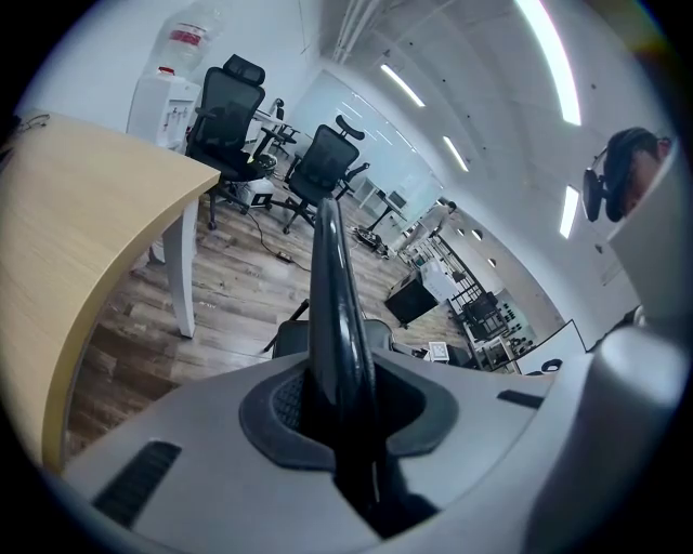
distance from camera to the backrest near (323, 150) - 1.5 m
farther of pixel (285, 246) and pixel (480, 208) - pixel (480, 208)
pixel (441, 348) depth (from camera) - 0.5 m
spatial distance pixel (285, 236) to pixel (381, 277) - 1.4 m
